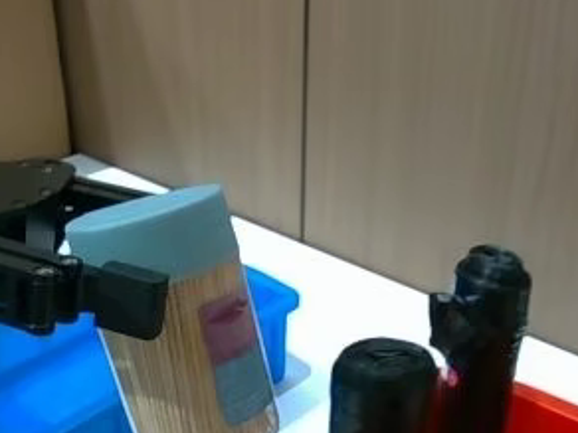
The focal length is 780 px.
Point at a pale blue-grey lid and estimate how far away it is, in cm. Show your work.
Position in the image: (175, 232)
Endpoints: (77, 255), (230, 223)
Apparent size = √((230 − 77)² + (255 − 223)²) = 156 px
Actual size ≈ 4.5 cm
Depth = focal length × actual size ÷ apparent size = 780 × 4.5 ÷ 156 = 22.5 cm
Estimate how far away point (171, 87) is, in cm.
84.1
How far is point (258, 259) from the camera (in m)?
0.76
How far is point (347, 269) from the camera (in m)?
0.74
